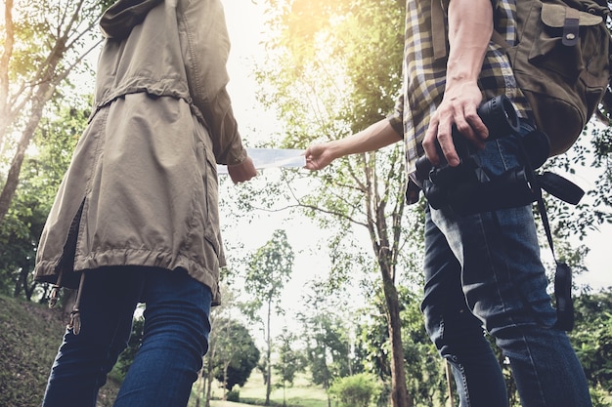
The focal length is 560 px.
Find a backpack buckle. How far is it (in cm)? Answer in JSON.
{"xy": [571, 27], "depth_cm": 70.9}
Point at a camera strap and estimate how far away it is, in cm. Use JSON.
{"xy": [561, 265], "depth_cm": 67.2}
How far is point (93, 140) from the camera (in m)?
0.780
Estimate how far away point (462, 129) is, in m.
0.682
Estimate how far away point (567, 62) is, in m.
0.728
